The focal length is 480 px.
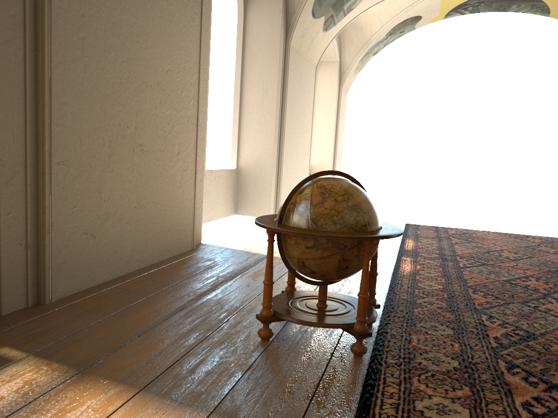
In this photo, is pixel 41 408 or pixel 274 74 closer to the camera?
pixel 41 408

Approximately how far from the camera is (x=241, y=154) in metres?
11.8

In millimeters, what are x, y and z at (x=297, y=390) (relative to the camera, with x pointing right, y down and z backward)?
(125, 1145, -3214)

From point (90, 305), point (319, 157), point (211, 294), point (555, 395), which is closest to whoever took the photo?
point (555, 395)

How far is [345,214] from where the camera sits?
3.79 metres

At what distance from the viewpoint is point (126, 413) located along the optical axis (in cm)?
282

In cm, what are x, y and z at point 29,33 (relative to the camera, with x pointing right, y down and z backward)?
(-219, -162, -423)

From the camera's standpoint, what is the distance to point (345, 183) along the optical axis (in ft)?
13.1

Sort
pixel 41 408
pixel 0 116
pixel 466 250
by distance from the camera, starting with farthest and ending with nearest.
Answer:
pixel 466 250 > pixel 0 116 > pixel 41 408

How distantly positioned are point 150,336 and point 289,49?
364 inches

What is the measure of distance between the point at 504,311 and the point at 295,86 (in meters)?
8.79

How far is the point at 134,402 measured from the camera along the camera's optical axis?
2.94 m

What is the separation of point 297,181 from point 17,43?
9961 mm

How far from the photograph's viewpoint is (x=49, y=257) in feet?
15.1

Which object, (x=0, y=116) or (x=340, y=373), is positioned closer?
(x=340, y=373)

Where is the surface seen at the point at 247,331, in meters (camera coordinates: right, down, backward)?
(-0.28, 0.99, -4.24)

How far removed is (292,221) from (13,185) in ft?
8.10

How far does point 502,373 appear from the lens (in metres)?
3.62

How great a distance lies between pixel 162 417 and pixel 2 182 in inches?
102

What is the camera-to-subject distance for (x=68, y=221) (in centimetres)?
481

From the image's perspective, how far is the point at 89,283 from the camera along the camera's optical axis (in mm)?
5206

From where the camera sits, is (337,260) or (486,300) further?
(486,300)

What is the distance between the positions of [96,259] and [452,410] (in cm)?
390
